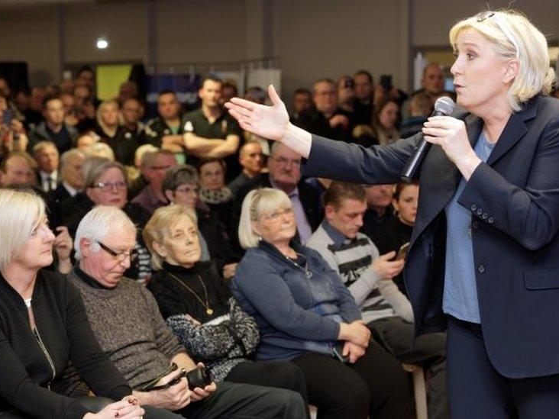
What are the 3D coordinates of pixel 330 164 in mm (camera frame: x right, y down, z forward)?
(118, -104, 2362)

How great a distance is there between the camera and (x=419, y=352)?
172 inches

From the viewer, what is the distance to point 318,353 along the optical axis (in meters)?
4.09

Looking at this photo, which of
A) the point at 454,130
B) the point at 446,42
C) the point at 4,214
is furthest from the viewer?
the point at 446,42

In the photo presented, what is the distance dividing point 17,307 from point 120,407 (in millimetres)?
439

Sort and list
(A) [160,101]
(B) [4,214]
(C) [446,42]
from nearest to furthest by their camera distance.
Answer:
(B) [4,214] < (A) [160,101] < (C) [446,42]

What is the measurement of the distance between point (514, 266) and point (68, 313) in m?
1.50

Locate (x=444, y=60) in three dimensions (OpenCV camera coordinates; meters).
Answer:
(1.72, -1.55, 10.64)

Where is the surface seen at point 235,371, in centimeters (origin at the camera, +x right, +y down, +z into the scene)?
(-17, 61, 386)

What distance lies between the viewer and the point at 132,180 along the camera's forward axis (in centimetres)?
595

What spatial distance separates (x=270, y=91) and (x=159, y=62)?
32.5 feet

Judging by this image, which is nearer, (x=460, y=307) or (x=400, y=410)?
(x=460, y=307)

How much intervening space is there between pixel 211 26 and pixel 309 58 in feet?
4.41

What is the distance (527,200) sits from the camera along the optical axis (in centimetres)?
209

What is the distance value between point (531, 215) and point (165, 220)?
2.24m

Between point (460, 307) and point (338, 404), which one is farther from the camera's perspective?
point (338, 404)

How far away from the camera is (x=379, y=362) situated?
4193 millimetres

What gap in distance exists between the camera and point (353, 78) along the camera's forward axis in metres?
9.32

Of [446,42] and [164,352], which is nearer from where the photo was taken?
[164,352]

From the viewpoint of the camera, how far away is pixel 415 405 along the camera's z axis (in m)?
4.62

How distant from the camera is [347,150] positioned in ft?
7.83

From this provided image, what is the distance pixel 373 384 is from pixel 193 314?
2.60 ft

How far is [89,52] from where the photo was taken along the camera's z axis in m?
12.7
